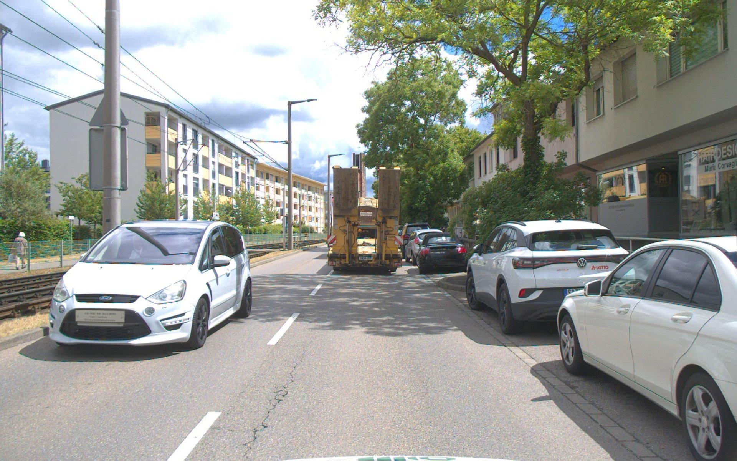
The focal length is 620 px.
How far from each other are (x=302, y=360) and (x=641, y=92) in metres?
13.9

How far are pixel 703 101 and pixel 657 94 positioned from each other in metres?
2.32

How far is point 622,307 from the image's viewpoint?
540 centimetres

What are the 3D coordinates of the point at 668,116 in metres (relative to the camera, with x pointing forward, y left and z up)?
(15.70, -7.46, 2.65)

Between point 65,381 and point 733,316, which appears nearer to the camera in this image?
point 733,316

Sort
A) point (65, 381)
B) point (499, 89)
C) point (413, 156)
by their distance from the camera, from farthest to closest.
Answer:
point (413, 156)
point (499, 89)
point (65, 381)

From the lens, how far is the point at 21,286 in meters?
17.8

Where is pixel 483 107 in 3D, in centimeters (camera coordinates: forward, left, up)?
(2131, -375, 390)

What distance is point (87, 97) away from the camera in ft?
210

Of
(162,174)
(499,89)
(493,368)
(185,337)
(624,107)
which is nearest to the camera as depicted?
(493,368)

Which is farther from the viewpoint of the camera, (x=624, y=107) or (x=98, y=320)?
(x=624, y=107)

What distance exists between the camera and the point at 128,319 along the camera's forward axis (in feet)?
23.3

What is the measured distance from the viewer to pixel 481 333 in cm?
931

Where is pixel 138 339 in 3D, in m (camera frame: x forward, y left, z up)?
(7.09, 2.70, -1.22)

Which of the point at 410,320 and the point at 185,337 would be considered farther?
the point at 410,320

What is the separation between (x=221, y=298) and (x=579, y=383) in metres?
5.05

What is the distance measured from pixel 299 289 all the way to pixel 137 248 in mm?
6809

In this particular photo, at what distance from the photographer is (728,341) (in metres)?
3.83

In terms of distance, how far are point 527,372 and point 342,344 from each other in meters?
2.60

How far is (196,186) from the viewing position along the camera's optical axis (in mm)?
75072

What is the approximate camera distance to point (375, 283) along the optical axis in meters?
17.6

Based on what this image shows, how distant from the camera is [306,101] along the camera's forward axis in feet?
137

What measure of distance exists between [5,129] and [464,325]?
37972mm
